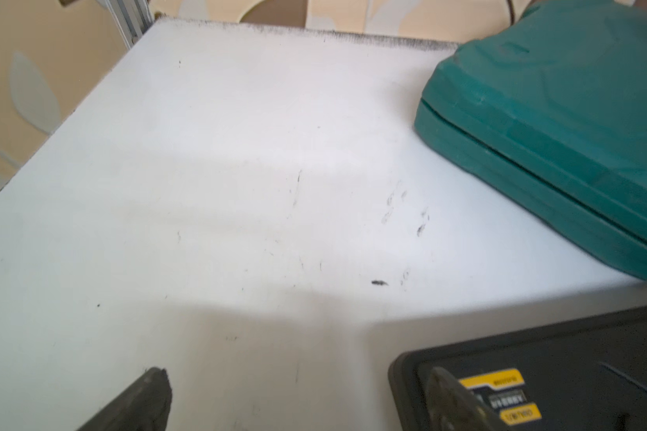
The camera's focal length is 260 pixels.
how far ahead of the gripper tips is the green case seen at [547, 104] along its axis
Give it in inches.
Approx. 4.6 in.
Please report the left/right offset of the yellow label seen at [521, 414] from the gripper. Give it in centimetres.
9.1 cm right.
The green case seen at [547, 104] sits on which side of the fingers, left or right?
Right.
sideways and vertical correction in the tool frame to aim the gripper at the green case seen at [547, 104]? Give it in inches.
6.1 in right; 3.2 in up.
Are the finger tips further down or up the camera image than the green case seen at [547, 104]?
Down.
